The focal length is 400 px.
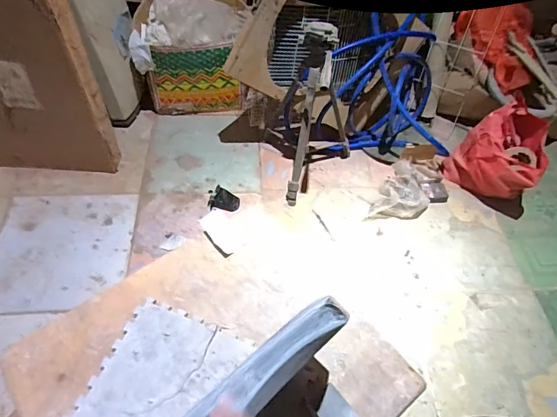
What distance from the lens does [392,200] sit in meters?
1.24

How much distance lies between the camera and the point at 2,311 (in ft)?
3.47

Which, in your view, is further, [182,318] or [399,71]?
[399,71]

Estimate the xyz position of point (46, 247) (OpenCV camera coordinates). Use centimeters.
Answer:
(-67.1, 11.4, 114.1)

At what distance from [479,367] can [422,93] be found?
97.4cm

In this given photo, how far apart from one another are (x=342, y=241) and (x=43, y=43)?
0.98 metres

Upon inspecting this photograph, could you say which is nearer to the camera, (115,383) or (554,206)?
(115,383)

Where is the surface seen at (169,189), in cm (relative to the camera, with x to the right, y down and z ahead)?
(-36.3, -6.2, 132.0)

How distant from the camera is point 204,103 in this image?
147.5 cm

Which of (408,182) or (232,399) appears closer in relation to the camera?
(232,399)

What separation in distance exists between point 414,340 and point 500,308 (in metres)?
0.27

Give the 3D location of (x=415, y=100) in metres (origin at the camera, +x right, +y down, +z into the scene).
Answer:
(0.529, -0.418, 1.531)

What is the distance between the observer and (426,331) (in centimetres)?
107.6

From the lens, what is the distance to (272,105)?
1373 mm

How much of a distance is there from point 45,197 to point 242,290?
0.86m

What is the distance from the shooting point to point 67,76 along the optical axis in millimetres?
1059

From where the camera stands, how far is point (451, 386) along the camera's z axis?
3.342ft

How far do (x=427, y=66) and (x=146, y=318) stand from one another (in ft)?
4.29

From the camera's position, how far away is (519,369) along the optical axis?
41.12 inches

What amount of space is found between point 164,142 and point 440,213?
999 millimetres

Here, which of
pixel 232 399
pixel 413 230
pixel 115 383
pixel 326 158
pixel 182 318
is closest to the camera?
pixel 232 399

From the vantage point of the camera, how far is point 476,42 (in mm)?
1410

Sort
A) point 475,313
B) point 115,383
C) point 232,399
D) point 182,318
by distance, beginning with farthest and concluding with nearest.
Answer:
point 475,313 → point 182,318 → point 115,383 → point 232,399
